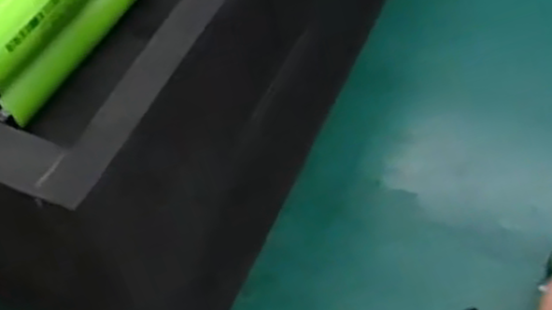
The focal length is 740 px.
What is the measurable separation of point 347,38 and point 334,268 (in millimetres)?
184

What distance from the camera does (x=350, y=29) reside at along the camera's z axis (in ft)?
1.98

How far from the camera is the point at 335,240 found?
0.56 metres

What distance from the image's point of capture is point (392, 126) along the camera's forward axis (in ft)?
2.71

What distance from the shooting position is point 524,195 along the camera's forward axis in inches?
30.44

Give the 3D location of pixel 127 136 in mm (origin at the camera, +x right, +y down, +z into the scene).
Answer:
(-63, -7, 328)

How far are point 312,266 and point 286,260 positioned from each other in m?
0.02

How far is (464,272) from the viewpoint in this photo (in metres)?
0.52

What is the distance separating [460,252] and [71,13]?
30.3 centimetres

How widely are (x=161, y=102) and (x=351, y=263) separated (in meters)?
0.25

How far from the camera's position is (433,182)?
835 millimetres

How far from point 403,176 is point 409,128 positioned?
0.199ft

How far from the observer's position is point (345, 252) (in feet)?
1.81

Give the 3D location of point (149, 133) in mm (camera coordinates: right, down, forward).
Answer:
(-56, -9, 341)

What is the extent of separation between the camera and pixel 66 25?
1.498ft

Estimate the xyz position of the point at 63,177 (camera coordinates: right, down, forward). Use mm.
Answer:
(-87, 10, 315)

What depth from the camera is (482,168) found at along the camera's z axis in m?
0.79
